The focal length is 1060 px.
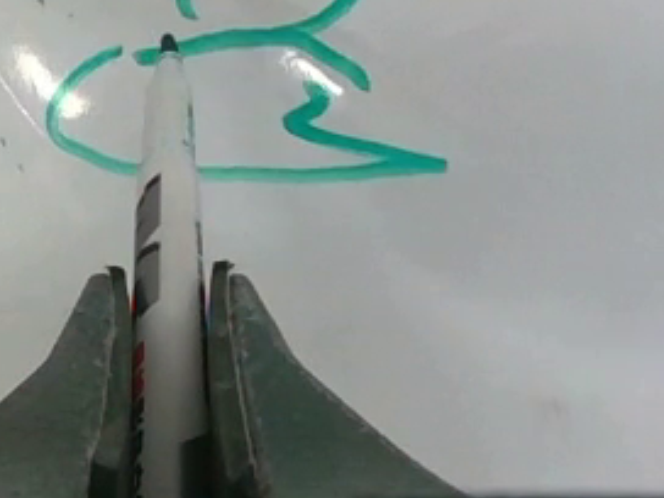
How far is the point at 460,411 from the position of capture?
220 mm

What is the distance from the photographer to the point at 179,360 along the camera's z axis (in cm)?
10.4

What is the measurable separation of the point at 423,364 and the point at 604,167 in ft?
0.18

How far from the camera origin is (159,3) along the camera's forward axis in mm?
207

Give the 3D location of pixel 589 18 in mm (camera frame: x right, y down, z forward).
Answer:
(44, -40, 188)

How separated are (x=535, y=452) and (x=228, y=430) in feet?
0.47

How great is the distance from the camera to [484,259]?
20.8 cm

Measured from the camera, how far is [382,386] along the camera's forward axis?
0.22 metres

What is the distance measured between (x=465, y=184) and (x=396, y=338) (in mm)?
36

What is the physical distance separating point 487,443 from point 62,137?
10.9 centimetres

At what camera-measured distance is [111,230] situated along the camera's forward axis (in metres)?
0.23

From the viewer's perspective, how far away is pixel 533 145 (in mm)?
198

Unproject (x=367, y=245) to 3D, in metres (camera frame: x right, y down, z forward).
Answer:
(0.006, -0.001, 0.213)

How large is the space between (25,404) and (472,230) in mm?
128

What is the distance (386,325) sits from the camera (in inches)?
8.60

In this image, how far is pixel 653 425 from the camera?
0.21 meters

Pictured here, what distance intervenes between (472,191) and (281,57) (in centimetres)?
4.4

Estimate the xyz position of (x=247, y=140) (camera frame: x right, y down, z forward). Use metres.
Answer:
(-0.017, -0.022, 0.212)
